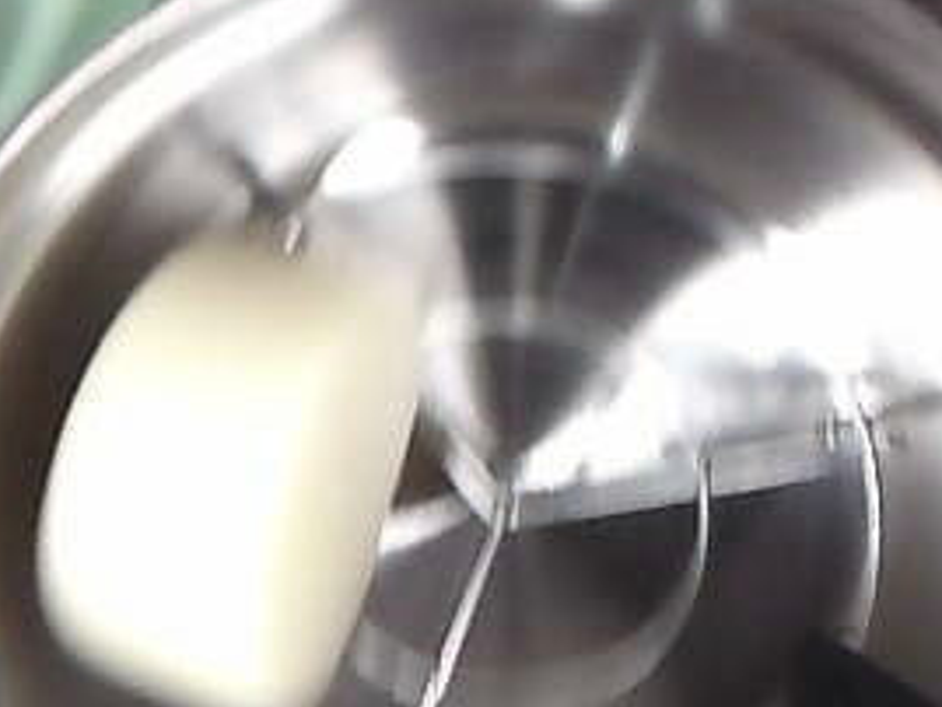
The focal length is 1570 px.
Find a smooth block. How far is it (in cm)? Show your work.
Position in the image: (236, 432)
Endpoints: (160, 697), (285, 256)
Span in the image = sqrt((285 - 160)^2 + (697 - 256)^2) = 458 px
True span ≈ 5.8 cm
Distance from the camera = focal length * true span / span in the image = 1570 * 5.8 / 458 = 19.9 cm
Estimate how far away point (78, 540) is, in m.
0.190
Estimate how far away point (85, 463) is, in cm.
18.8
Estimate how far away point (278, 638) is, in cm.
19.2
